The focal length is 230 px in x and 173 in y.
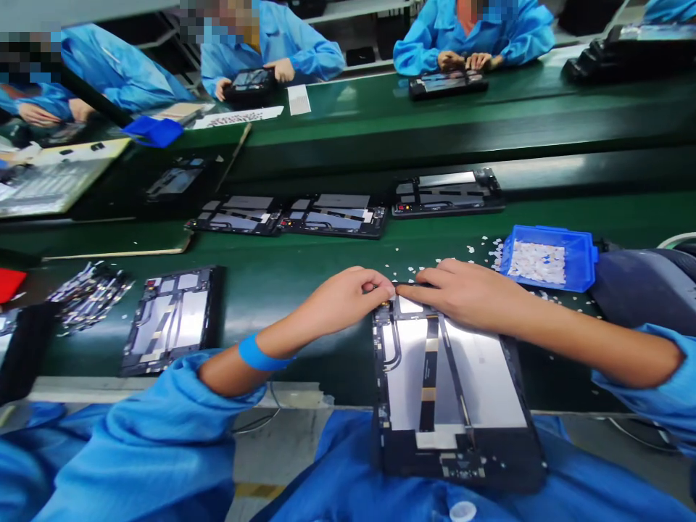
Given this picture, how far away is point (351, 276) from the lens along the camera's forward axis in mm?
273

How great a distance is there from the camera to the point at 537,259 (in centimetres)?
39.1

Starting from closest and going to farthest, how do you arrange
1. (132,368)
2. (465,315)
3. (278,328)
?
1. (465,315)
2. (278,328)
3. (132,368)

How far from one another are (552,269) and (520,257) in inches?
2.40

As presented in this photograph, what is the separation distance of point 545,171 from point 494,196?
0.17 metres

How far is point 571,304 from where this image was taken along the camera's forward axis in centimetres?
34.7

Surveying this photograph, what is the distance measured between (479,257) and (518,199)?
207 mm

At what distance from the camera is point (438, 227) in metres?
0.48

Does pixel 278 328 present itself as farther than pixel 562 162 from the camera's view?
No

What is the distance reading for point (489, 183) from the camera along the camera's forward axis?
490 mm

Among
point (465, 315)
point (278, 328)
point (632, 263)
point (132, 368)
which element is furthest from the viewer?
point (132, 368)

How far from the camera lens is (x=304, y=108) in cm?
87.2

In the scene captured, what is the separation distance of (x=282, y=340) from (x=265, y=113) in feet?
3.51

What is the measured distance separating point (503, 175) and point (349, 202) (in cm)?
37.2

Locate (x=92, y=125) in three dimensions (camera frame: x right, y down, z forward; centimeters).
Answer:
(-104.4, -74.2, 112.8)

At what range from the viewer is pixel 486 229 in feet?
1.49

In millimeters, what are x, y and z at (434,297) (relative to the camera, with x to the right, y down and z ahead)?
(94, 52, 236)

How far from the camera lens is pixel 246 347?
0.810 ft

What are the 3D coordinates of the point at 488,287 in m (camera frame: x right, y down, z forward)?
(0.142, 0.036, 0.212)

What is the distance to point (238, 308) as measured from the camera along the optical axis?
0.51m

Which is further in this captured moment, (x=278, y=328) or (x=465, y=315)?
(x=278, y=328)

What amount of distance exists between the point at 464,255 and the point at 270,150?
769mm

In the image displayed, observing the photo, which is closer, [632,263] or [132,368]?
[632,263]
